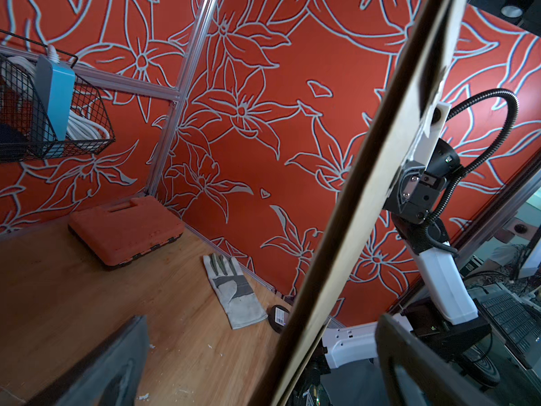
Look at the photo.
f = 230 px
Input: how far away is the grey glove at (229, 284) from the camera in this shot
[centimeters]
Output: Approx. 74.2cm
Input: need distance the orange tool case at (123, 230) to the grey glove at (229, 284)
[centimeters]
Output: Approx. 35.2cm
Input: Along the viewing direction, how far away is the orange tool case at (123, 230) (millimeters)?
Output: Approx. 648mm
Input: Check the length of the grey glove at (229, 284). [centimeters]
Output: Approx. 25.3cm
